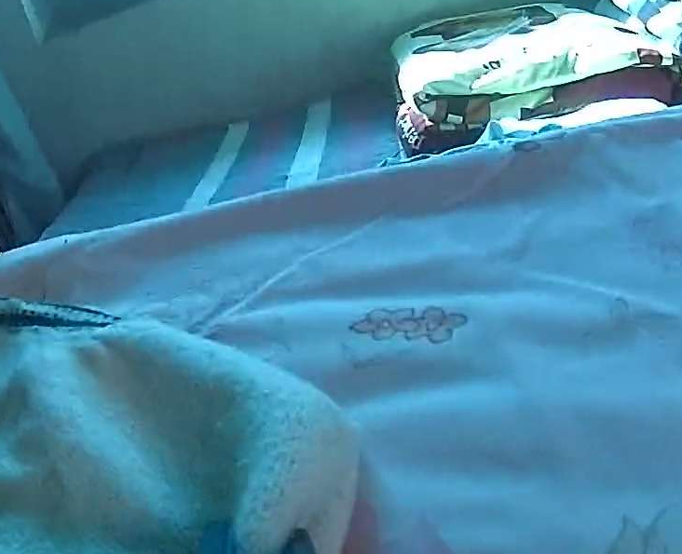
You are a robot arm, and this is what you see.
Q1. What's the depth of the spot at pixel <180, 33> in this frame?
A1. 5.5 ft

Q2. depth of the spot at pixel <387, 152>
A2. 4.1 ft

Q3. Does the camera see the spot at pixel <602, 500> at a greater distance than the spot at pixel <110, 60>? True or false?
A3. false

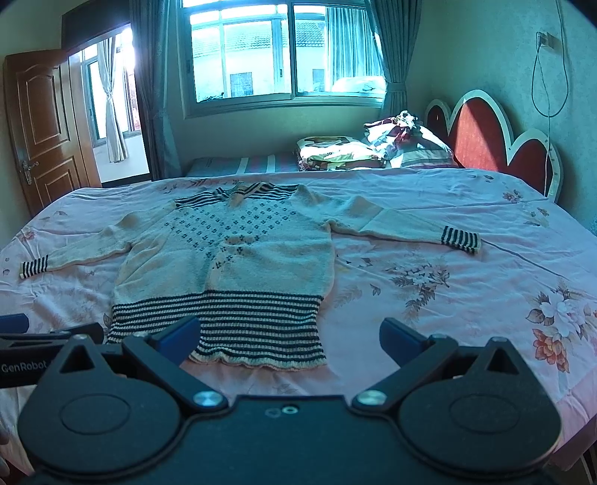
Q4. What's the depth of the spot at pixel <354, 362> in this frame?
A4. 1.0 ft

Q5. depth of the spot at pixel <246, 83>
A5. 6.5 ft

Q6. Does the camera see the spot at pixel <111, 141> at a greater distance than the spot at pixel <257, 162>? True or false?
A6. true

